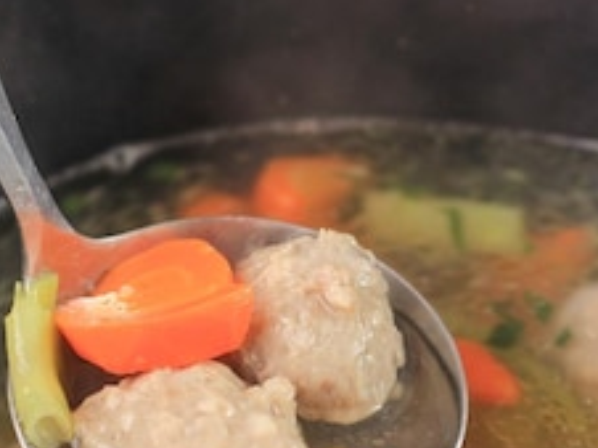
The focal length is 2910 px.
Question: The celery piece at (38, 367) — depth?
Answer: Looks like 43.2cm.

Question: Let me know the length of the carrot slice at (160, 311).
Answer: Best guess, 2.8cm.

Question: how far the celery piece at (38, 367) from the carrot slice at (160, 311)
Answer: It's about 2.0cm.

